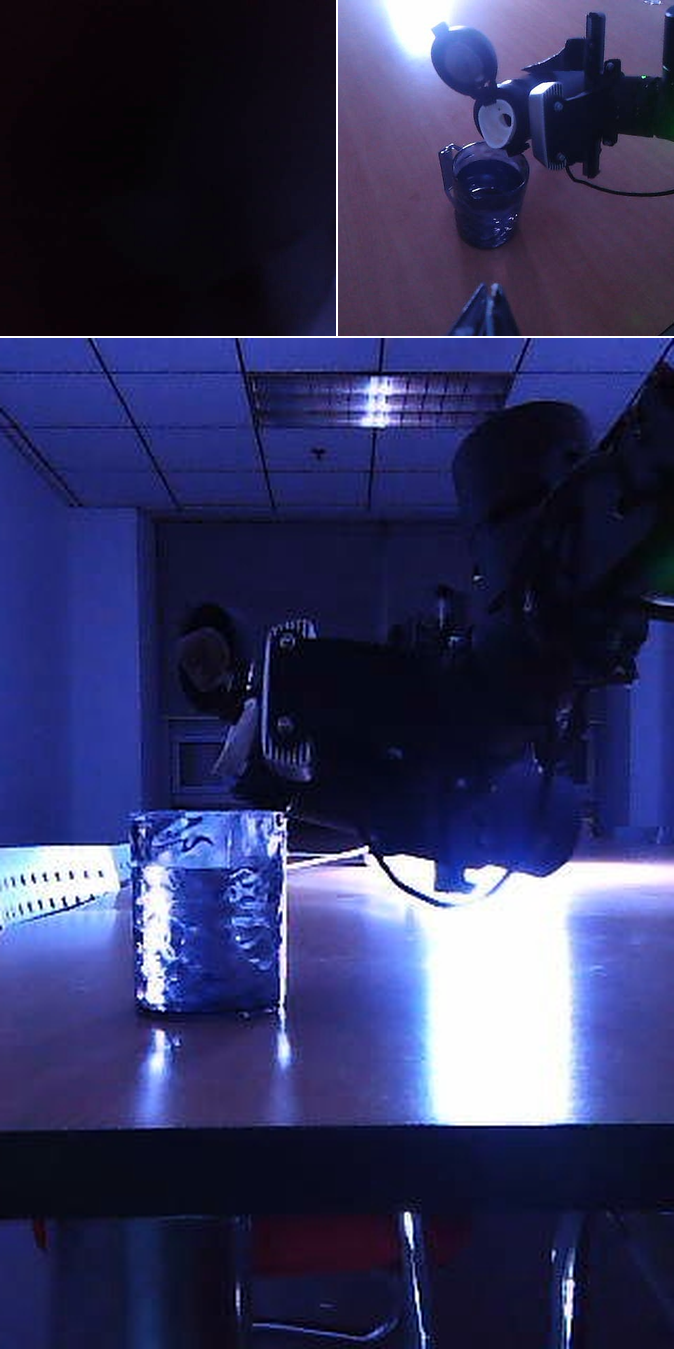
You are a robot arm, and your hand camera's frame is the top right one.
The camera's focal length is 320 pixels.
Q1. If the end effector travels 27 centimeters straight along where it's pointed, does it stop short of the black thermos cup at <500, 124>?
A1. No.

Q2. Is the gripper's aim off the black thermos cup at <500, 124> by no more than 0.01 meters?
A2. No.

